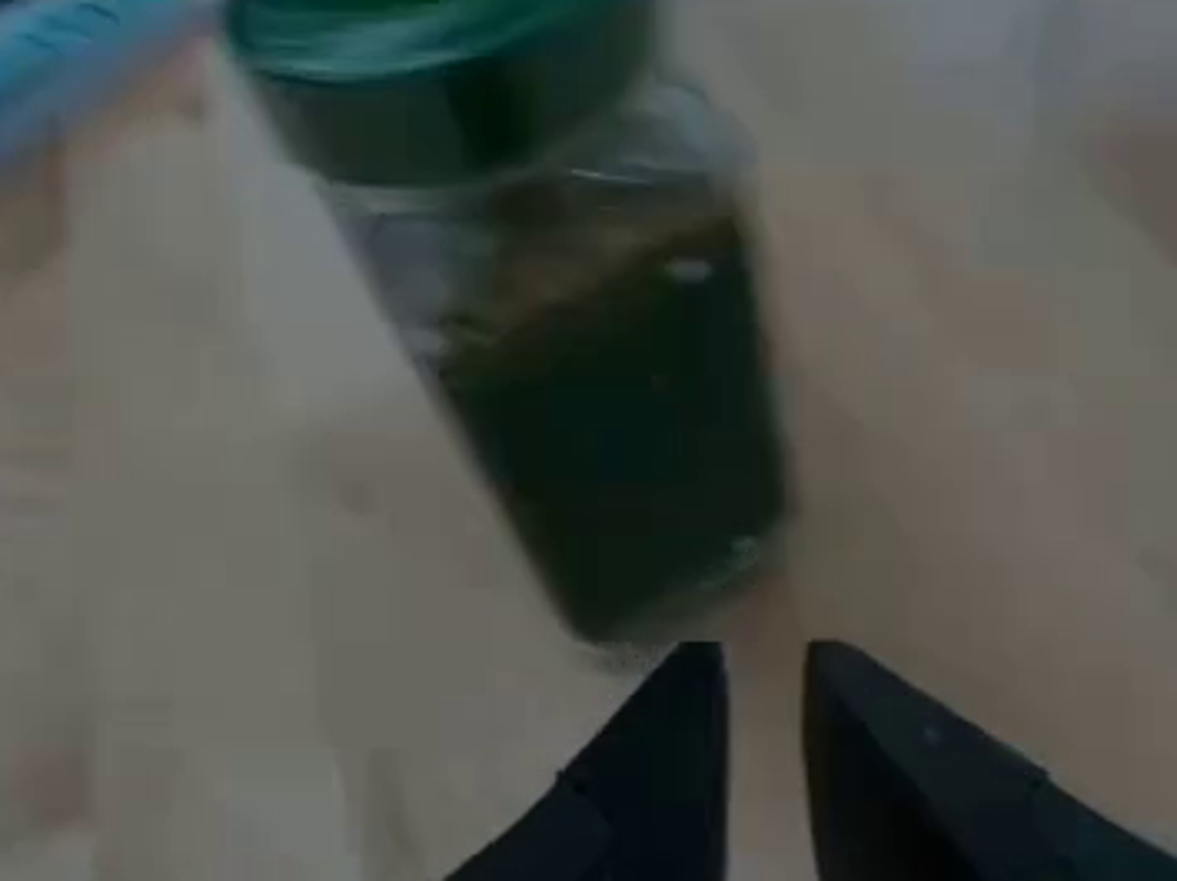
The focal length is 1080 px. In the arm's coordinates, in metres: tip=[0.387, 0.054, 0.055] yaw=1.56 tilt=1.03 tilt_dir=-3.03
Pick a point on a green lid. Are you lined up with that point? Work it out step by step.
Green lid: at (440, 14)
Where the gripper would land, going straight down: (818, 866)
Error right in the picture ≈ -0.020 m
Error up in the picture ≈ 0.041 m
Picture right, in the arm's axes = (cos(yaw), sin(yaw)) = (cos(1.56), sin(1.56)) = (0.011, 1.000)
Picture up, in the arm's axes = (-sin(yaw), cos(yaw)) = (-1.000, 0.011)
Move = error right × picture right + error up × picture up = -0.020 × (0.011, 1.000) + 0.041 × (-1.000, 0.011) = (-0.041, -0.020) m
Goal = tip + move = (0.387, 0.054) + (-0.041, -0.020) = (0.346, 0.034) m
Distance to move = √((-0.041)² + (-0.020)²) = 0.046 m
Lined up (within 0.02 m)? 0.046 ≥ 0.02, so no
